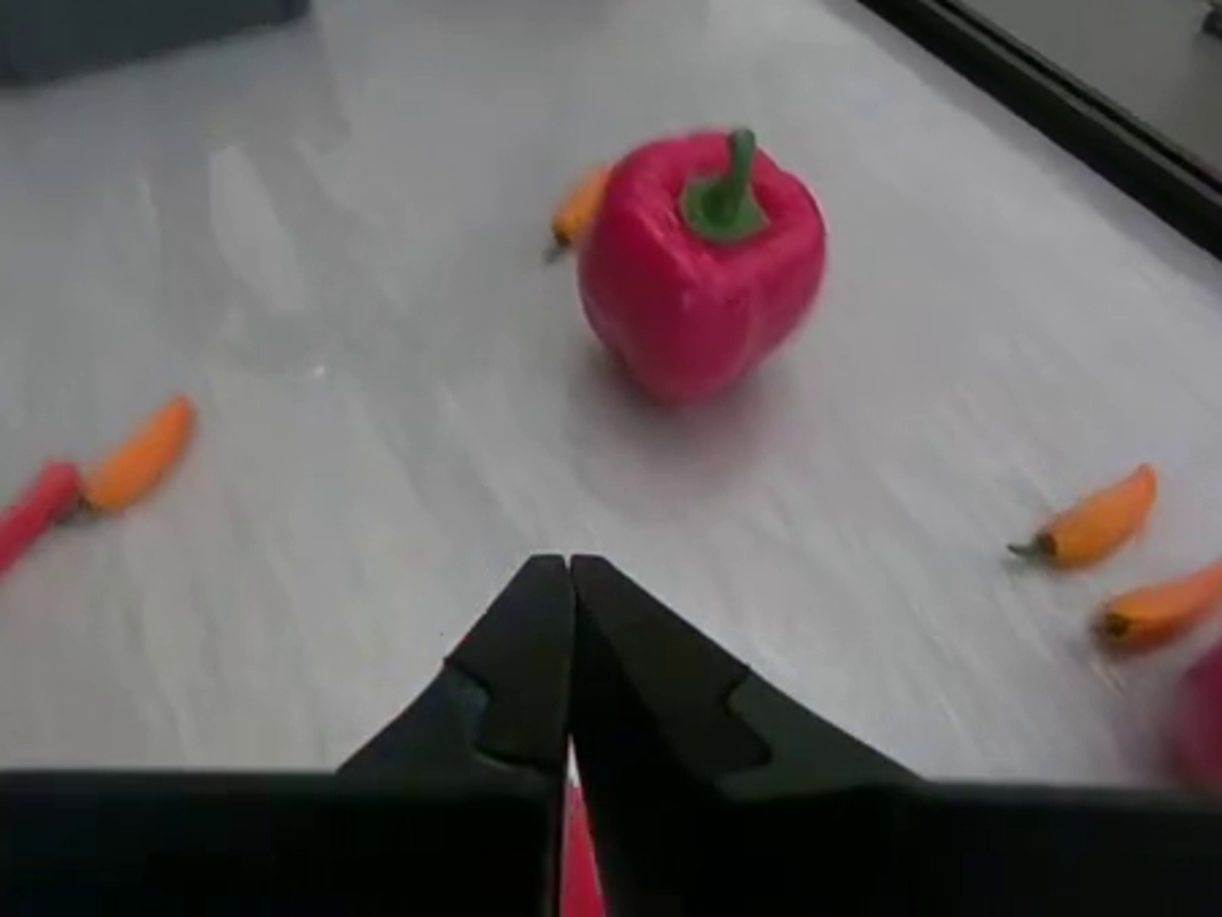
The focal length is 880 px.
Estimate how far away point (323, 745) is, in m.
0.25
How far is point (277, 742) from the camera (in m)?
0.25
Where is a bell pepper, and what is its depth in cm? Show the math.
Position in the image: (704, 266)
Endpoints: (587, 321), (812, 196)
Size in pixels = √((812 - 587)² + (321 - 196)²) = 257 px
Physical size ≈ 8.2 cm
Depth = focal length · physical size / size in pixels = 880 · 8.2 / 257 = 28.1 cm
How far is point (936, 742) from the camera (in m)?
0.25
